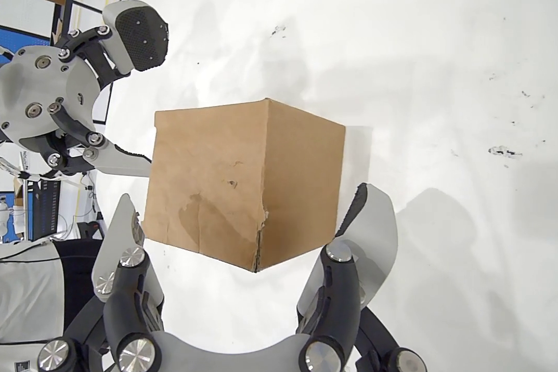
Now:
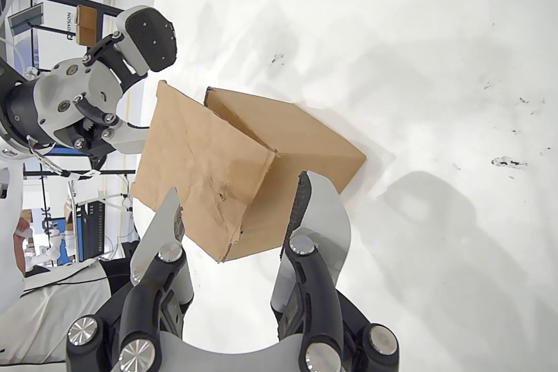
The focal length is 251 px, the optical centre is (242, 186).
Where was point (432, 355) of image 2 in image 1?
[411, 335]
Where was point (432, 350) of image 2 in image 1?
[411, 331]
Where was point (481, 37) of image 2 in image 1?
[491, 30]
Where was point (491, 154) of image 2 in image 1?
[488, 143]
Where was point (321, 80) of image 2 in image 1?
[323, 58]
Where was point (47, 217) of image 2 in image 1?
out of view
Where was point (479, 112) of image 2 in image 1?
[481, 102]
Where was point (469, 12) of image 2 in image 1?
[482, 5]
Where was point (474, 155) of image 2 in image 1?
[472, 143]
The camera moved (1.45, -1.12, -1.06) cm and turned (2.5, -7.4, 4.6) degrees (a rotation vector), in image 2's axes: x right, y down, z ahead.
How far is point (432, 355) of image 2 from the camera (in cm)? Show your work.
Match in image 1: (411, 335)
Lens distortion: too large to triangulate
Depth by eye ≈ 12.8 cm
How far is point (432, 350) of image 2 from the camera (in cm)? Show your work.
Match in image 1: (411, 331)
Lens distortion: too large to triangulate
Depth by eye ≈ 12.8 cm
